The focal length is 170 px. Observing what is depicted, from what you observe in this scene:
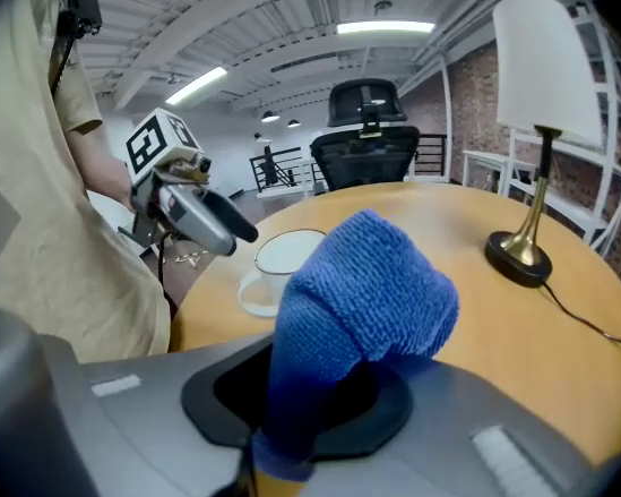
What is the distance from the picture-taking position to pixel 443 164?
2.731 m

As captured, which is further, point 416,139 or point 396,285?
point 416,139

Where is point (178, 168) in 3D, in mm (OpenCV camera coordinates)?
(-148, -91, 150)

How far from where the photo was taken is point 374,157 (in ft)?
2.428

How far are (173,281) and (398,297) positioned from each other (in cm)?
229.2

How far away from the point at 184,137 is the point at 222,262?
0.248 meters

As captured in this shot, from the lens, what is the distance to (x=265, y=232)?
17.20 inches

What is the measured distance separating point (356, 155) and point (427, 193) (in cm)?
38.2

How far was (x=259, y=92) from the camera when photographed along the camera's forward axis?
3.398m

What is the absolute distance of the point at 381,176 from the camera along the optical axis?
0.845m

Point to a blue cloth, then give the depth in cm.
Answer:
[363, 293], 6.1 cm

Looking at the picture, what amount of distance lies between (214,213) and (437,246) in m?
0.371

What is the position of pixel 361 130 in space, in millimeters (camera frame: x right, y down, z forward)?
(215, -485, 612)

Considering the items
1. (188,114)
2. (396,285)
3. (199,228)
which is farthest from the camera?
(188,114)

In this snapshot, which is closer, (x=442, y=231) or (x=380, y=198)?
(x=442, y=231)

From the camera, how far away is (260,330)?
0.193 m

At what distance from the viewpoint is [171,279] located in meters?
1.676

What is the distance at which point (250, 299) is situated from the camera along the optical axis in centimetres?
23.8
